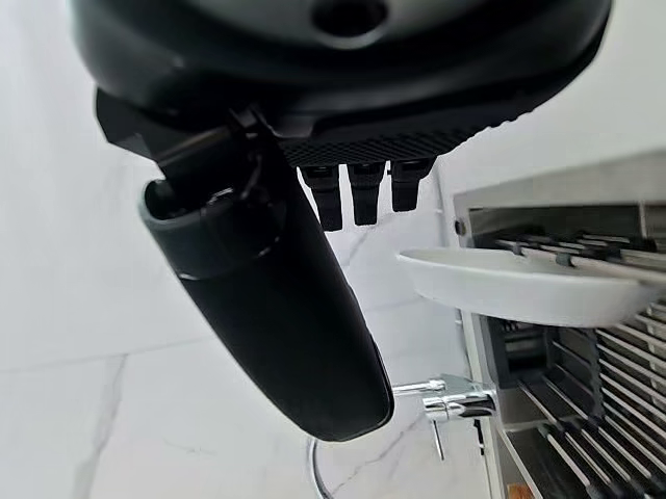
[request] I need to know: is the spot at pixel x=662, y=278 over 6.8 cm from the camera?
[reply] yes
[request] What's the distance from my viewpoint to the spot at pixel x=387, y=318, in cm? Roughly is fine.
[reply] 58 cm
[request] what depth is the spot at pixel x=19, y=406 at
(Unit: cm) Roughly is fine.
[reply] 57 cm
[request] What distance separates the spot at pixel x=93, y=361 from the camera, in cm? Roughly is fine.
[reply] 55 cm
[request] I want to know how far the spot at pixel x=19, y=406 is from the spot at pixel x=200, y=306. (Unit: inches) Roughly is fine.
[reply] 31 in
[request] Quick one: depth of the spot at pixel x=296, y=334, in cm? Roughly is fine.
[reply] 7 cm
